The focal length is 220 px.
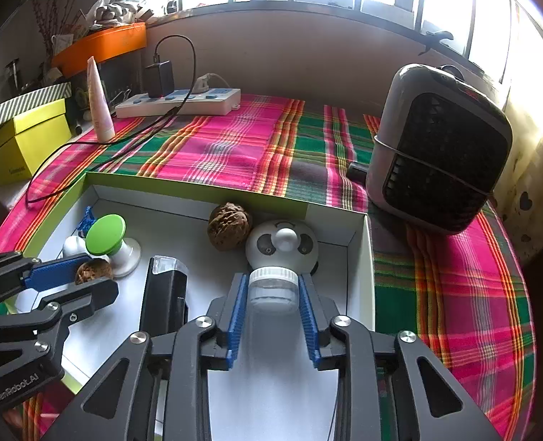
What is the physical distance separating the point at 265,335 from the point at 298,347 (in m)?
0.02

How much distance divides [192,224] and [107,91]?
0.49 m

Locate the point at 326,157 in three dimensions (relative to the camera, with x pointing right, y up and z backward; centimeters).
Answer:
(6.2, 7.1, -23.5)

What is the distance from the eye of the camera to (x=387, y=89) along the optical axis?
36.1 cm

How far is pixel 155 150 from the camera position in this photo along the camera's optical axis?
0.758 feet

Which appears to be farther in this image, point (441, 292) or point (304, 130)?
point (304, 130)

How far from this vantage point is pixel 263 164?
210 millimetres

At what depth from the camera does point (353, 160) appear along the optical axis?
0.24 m

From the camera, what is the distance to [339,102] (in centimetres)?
41.5

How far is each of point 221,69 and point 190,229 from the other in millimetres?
448

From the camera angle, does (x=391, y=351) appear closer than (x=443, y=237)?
Yes

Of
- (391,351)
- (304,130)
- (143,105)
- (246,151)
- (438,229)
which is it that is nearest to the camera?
(391,351)

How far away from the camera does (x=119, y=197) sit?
0.16 meters

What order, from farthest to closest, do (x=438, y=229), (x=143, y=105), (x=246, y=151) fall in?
(x=143, y=105), (x=246, y=151), (x=438, y=229)

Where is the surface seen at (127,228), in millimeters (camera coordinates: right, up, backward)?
(-117, -6, -152)

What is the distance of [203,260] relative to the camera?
0.456 ft

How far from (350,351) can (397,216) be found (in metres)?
0.15

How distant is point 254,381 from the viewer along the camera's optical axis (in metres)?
0.09

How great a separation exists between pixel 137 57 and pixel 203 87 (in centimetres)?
31.0

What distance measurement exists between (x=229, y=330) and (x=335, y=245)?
0.10 m

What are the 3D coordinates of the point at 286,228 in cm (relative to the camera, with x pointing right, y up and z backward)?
(0.8, -0.5, -12.6)

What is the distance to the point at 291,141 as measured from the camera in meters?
0.26

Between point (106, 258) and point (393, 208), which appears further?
point (393, 208)
